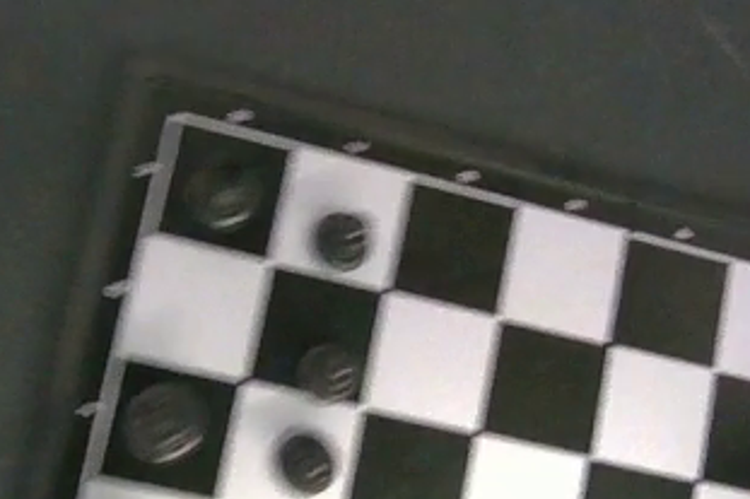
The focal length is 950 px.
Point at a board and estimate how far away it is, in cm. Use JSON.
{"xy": [700, 451], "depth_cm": 26.0}
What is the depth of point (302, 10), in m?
0.267
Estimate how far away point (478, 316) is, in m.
0.252
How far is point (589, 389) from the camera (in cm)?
25.6
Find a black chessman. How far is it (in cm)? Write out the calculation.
Location: (165, 423)
Edge pixels: (121, 423), (206, 423)
Size in pixels = 206 − 121 = 85 px
True size ≈ 2.1 cm
Distance from the camera = focal length × true size / size in pixels = 950 × 2.1 / 85 = 23.5 cm
